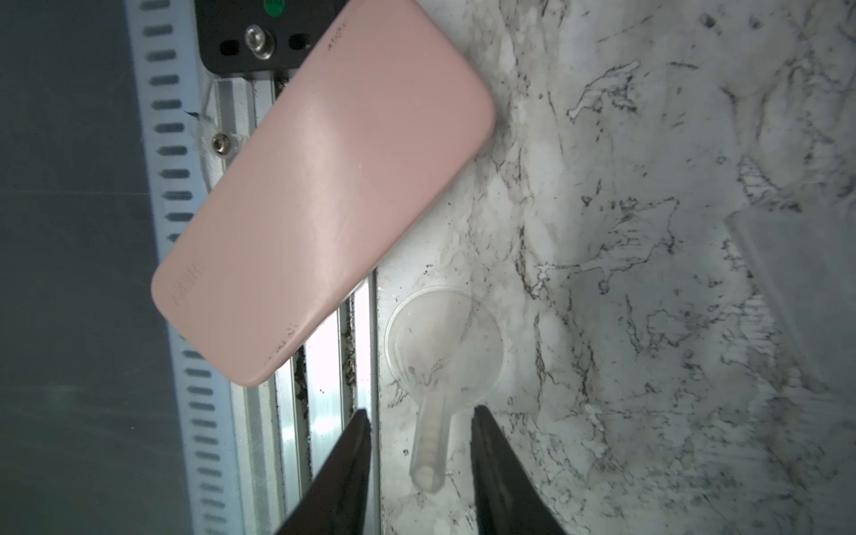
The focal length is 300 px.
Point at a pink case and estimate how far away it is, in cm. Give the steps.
Position in the image: (381, 117)
Edge pixels: (184, 336), (446, 39)
Apparent size = sqrt((446 - 184)^2 + (336 - 39)^2) = 396 px
Physical size ≈ 16.0 cm
Distance from the camera = focal length * physical size / apparent size = 300 * 16.0 / 396 = 12.1 cm
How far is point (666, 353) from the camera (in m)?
0.139
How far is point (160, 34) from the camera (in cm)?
15.3
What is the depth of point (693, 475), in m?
0.145
